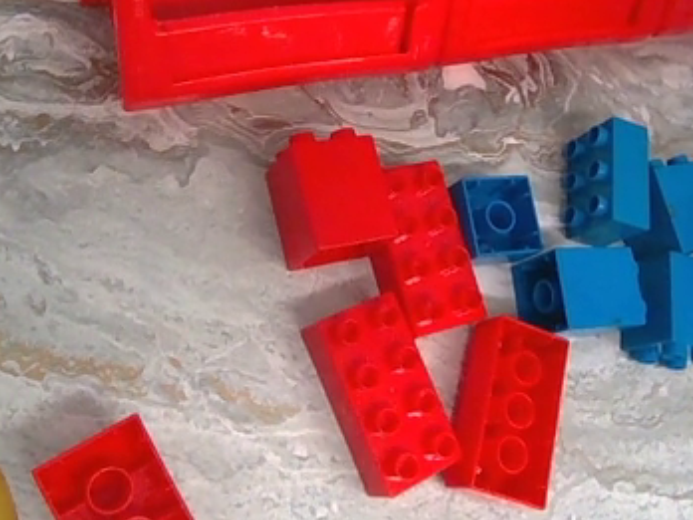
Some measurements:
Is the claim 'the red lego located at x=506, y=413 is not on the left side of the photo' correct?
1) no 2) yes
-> 2
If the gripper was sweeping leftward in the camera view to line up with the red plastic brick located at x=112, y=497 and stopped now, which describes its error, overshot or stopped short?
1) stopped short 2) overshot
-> 1
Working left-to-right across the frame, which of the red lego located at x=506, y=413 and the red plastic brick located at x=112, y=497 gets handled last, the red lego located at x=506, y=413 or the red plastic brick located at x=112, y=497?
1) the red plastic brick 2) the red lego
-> 2
